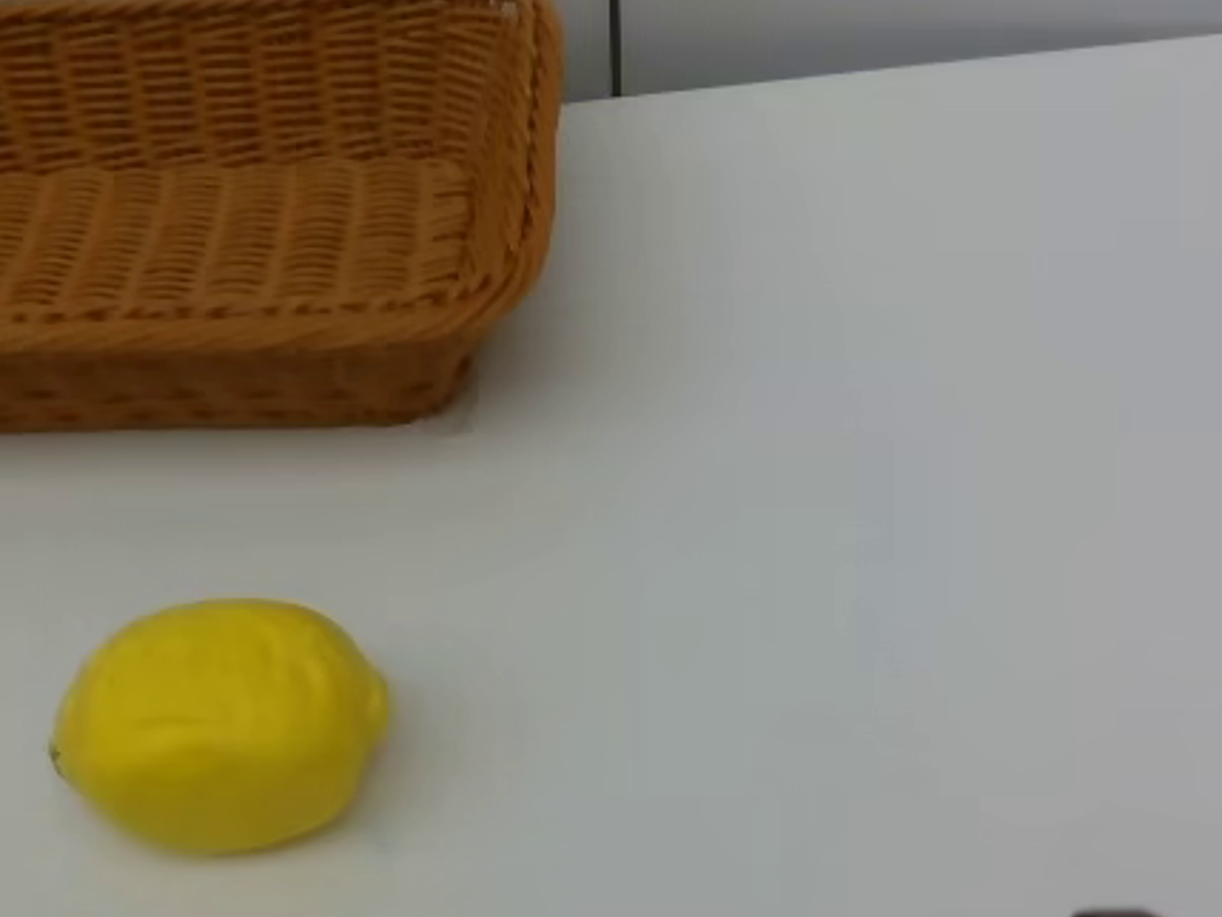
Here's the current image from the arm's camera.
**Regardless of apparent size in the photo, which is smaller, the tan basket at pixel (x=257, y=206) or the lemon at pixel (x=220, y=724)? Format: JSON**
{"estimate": "lemon"}

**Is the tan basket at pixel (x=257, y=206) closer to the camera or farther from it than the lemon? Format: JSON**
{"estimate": "farther"}

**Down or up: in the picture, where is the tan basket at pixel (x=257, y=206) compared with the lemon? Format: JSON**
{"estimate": "up"}

